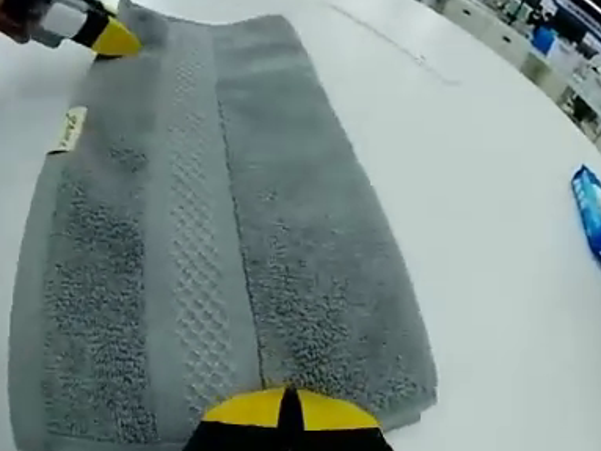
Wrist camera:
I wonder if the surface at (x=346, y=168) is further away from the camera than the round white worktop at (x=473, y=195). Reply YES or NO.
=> NO.
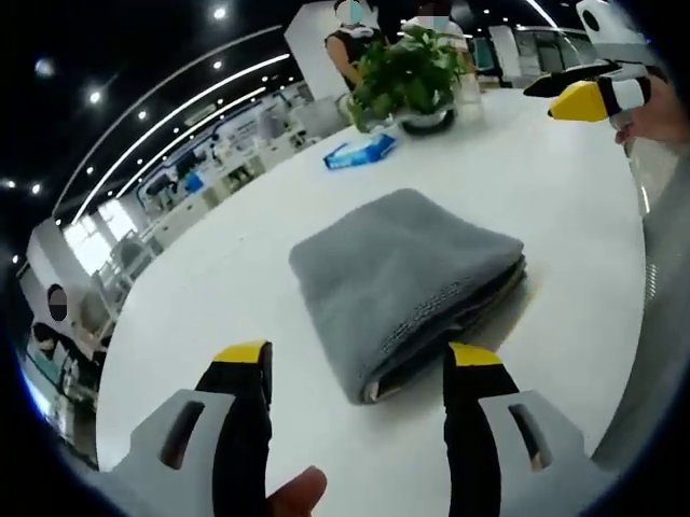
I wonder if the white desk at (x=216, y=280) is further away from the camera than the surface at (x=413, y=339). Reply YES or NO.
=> YES.
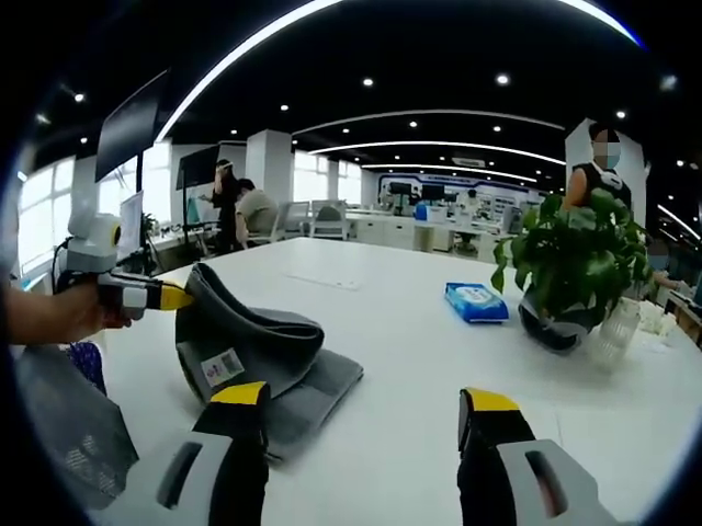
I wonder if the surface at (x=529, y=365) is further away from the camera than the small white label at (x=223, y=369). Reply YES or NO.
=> YES.
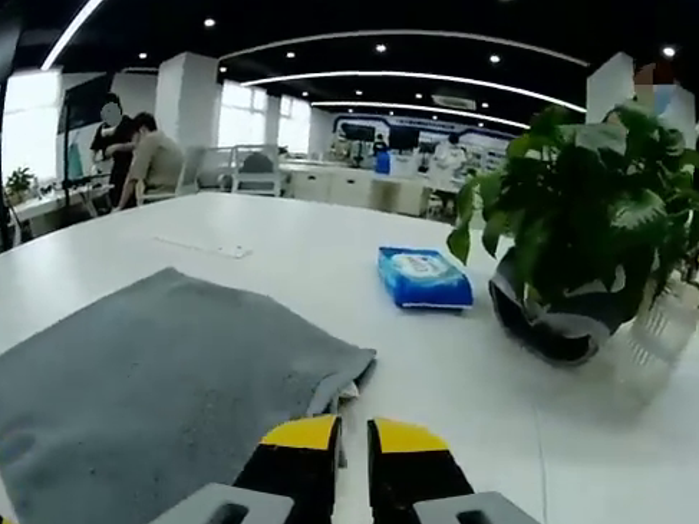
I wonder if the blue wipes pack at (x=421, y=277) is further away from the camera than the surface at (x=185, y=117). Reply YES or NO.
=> NO.
